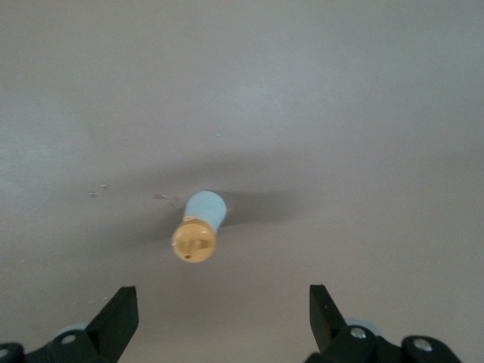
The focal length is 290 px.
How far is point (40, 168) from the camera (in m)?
0.508
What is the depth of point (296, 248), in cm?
54.6
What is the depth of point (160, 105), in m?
0.493
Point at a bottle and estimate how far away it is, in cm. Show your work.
Position in the image: (193, 240)
Endpoints: (183, 219), (215, 233)
Span in pixels = √((215 - 183)² + (233 - 219)²) = 35 px
True span ≈ 4.7 cm
Distance = focal length · true span / span in pixels = 290 · 4.7 / 35 = 38.9 cm
